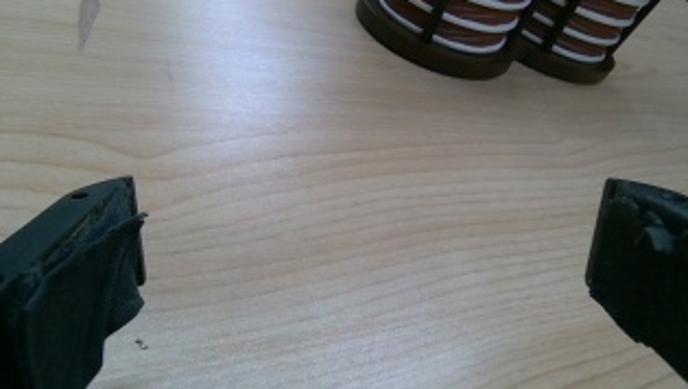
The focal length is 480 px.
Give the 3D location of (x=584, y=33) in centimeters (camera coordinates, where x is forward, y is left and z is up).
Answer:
(31.5, -15.6, 10.5)

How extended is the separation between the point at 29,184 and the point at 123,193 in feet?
0.275

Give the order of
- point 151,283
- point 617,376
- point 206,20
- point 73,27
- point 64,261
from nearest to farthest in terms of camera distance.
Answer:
point 64,261, point 151,283, point 617,376, point 73,27, point 206,20

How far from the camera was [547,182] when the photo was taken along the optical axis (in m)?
0.234

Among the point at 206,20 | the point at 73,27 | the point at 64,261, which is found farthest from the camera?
the point at 206,20

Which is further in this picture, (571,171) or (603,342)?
(571,171)

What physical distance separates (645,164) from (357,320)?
0.222 meters

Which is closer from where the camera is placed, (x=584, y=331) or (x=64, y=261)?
(x=64, y=261)

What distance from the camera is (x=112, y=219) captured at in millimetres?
77

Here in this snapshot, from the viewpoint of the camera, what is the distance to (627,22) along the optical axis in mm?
318

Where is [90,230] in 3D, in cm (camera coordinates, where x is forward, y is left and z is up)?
(7.1, 3.9, -0.6)

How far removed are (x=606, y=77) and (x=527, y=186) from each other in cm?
19.5

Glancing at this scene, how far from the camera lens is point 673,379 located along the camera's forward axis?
17.1cm

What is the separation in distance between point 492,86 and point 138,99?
0.668ft

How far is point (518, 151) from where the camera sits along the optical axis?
0.806 feet

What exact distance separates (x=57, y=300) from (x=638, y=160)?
0.303 meters

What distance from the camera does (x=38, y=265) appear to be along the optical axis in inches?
2.35

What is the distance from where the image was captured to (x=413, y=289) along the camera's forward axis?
0.162 m

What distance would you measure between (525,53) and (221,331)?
11.14 inches

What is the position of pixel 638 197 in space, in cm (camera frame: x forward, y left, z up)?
(8.1, -4.9, -0.1)

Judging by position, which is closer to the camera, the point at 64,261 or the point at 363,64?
the point at 64,261

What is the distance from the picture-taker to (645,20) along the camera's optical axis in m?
0.520

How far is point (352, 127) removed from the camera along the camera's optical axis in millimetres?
216
